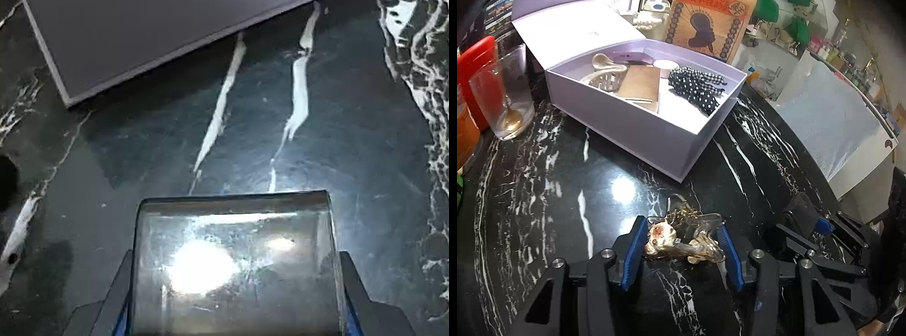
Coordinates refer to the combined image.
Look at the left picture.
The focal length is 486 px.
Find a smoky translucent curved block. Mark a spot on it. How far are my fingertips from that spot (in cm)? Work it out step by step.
Where the fingertips would meet: pixel (242, 268), depth ≈ 12.9 cm
Smoky translucent curved block: pixel (237, 282), depth ≈ 9.3 cm
Ahead = object depth − fingertip depth = 9.3 − 12.9 = -3.6 cm
Right of the fingertips ≈ -0.1 cm
Down from the fingertips ≈ -0.7 cm
Distance = √(ahead² + right² + down²) = √((-3.6)² + (-0.1)² + (-0.7)²) = 3.7 cm
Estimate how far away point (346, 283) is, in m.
0.100
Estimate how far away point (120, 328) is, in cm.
8.7
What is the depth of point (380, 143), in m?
0.161
